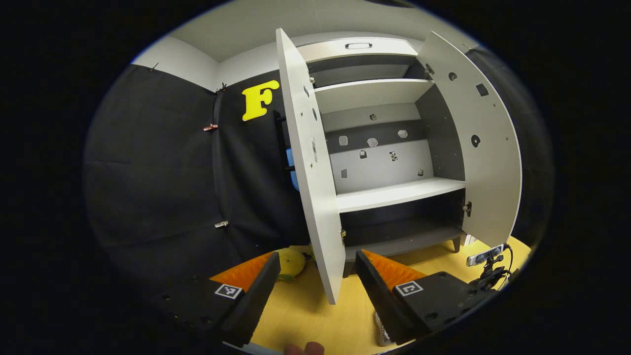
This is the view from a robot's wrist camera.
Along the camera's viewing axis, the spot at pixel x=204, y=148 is 0.813 meters out.
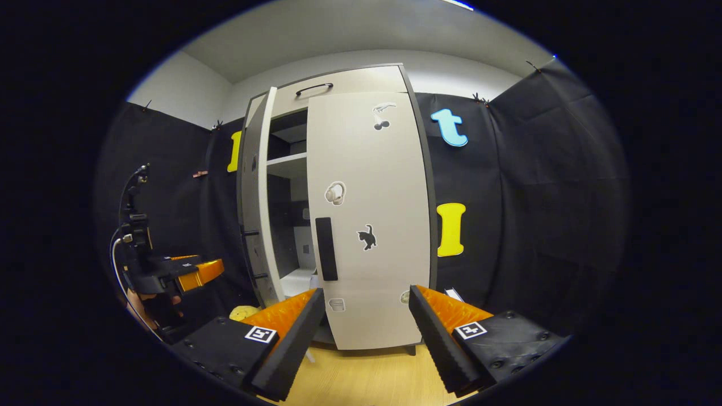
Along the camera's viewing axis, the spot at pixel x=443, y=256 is 0.896 meters out.
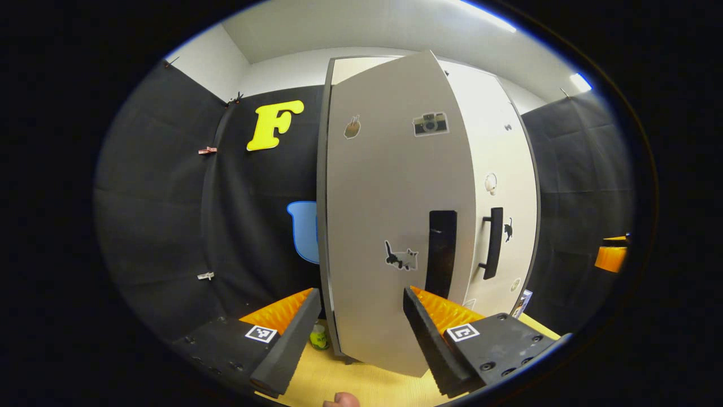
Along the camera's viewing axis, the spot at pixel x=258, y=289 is 0.693 meters out.
